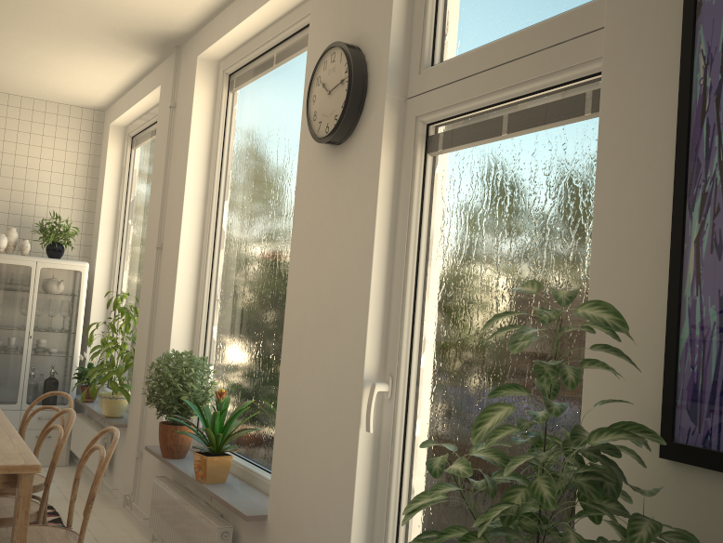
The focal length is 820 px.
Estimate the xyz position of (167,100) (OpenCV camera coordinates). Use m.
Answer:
(-1.23, -1.08, 5.20)

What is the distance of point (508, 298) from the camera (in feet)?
7.43

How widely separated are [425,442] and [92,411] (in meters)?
4.75

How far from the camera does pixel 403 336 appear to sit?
2.67 metres

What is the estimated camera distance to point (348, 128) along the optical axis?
2.90 meters

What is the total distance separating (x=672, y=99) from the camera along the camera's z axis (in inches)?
66.4

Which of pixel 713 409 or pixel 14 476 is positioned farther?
pixel 14 476

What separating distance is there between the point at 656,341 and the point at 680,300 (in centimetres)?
11

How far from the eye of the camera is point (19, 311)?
20.4ft

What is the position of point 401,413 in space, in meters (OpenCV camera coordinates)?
(0.13, 0.45, 2.65)

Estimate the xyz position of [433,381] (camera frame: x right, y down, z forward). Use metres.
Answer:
(0.22, 0.34, 2.54)

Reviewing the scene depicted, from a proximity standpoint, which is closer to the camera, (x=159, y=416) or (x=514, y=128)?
(x=514, y=128)

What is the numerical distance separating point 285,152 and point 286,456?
1.47m

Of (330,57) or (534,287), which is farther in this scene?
(330,57)

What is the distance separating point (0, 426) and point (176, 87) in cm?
244

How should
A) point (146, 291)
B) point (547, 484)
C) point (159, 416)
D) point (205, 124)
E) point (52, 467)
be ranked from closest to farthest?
point (547, 484) < point (52, 467) < point (159, 416) < point (205, 124) < point (146, 291)

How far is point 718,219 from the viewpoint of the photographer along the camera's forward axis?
60.8 inches

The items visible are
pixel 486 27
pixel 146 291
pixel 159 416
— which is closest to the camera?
pixel 486 27

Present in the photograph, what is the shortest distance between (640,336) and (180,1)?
11.1 ft

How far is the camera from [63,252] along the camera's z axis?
21.3 feet

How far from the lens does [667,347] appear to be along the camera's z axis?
1614 millimetres

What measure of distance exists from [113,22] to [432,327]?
123 inches

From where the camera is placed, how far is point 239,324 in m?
4.20
